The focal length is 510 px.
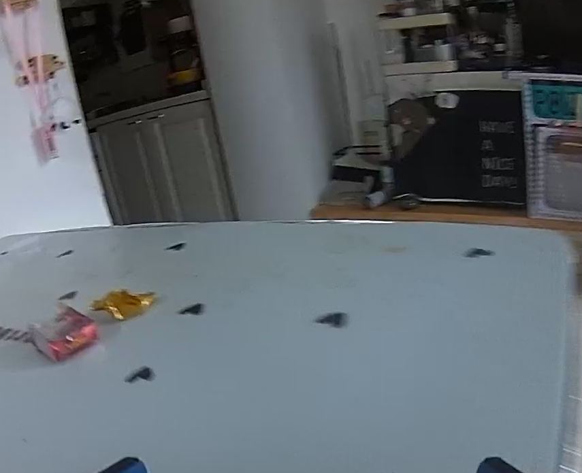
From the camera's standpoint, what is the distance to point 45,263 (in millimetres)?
829

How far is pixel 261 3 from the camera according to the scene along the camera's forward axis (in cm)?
212.9

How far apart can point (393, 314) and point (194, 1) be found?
90.28 inches

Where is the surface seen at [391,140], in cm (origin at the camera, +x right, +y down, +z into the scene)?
(44.3, -44.1, 223.2)

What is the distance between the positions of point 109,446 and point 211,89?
2.301m

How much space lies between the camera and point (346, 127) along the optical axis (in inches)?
105.97

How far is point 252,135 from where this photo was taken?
7.974 ft

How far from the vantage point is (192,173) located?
270.7 cm

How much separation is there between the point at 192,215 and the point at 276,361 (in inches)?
97.80

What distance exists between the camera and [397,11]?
6.656ft

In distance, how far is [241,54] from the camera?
2284mm

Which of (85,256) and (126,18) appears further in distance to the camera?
(126,18)

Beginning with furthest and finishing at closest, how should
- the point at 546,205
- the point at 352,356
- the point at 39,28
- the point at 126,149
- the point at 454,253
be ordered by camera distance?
the point at 126,149
the point at 546,205
the point at 39,28
the point at 454,253
the point at 352,356

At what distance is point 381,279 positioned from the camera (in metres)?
0.509

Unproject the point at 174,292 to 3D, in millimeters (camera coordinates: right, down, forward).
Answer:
(-136, 63, 583)

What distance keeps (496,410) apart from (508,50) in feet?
6.461

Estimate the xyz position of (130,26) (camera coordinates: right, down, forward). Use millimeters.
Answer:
(-1072, -1457, 3110)

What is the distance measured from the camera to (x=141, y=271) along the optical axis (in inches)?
26.37

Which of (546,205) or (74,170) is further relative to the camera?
(546,205)

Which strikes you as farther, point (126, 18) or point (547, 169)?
point (126, 18)

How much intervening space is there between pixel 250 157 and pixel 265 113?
0.802ft

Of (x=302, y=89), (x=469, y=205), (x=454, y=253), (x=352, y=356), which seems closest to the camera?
(x=352, y=356)

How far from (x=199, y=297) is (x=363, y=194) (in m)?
1.966
